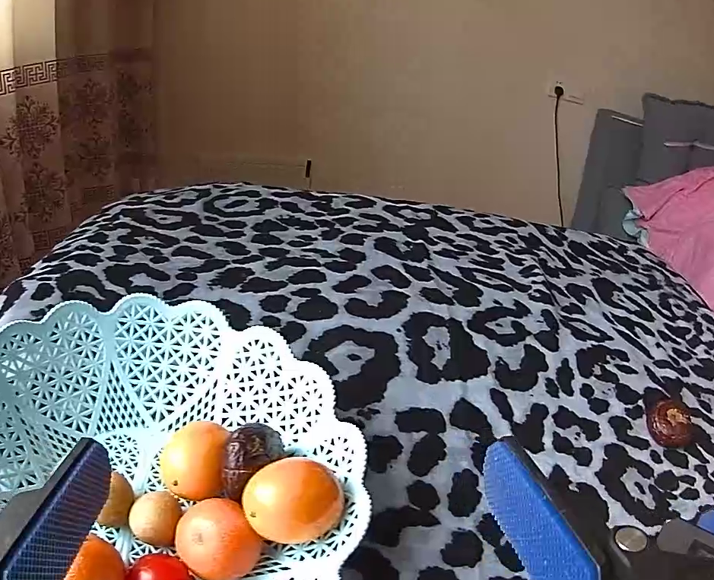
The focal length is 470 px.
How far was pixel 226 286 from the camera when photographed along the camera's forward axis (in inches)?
14.84

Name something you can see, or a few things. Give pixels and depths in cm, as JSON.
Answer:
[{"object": "lone fruit", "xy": [671, 423], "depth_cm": 28.9}, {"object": "small brown fruit", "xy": [156, 518], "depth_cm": 17.8}, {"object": "leopard-print blanket", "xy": [451, 301], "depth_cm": 40.7}, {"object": "light blue lattice basket", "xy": [33, 377], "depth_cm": 21.5}, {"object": "dark wrinkled fruit", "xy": [251, 453], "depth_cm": 19.5}, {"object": "grey headboard", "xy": [679, 141], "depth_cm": 145.8}]

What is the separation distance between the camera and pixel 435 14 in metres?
1.468

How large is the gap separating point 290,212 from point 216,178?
4.279ft

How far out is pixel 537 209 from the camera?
1799 mm

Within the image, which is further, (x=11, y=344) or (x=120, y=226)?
(x=120, y=226)

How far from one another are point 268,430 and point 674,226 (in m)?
1.658

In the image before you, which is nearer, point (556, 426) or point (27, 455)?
point (27, 455)

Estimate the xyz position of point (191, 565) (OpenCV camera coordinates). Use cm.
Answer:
(-6.7, 11.7, 16.5)

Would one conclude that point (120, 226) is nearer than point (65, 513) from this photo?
No

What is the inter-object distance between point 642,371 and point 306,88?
1500mm

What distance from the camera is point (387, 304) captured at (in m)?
0.385

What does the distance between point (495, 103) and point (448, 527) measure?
5.585 feet

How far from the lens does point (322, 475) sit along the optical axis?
183 millimetres

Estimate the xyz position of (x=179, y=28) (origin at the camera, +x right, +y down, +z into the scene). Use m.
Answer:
(-0.595, -0.945, 1.394)

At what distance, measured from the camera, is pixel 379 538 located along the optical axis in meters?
0.216

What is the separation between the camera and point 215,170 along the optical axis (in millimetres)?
1683

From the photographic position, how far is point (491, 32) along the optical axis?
4.943 feet
